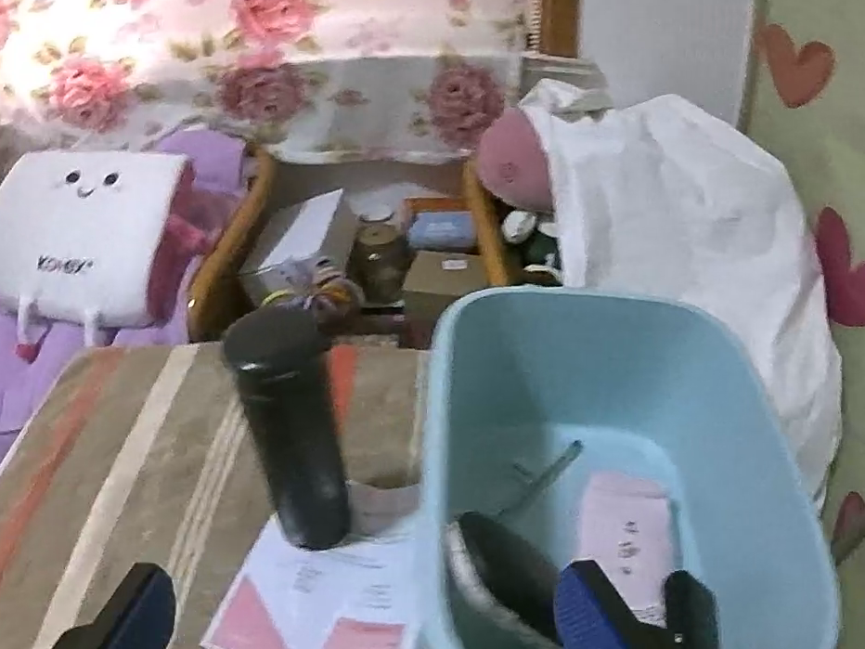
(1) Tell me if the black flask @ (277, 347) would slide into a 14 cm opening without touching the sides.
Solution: Yes.
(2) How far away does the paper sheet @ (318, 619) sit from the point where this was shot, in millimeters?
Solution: About 425 mm.
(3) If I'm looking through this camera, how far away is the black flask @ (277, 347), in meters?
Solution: About 0.342 m.
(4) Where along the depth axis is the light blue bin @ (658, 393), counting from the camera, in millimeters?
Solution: About 479 mm.
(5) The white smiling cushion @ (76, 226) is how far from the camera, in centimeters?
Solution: About 80.6 cm.
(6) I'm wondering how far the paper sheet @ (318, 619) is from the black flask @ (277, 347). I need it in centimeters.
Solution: About 21.8 cm.
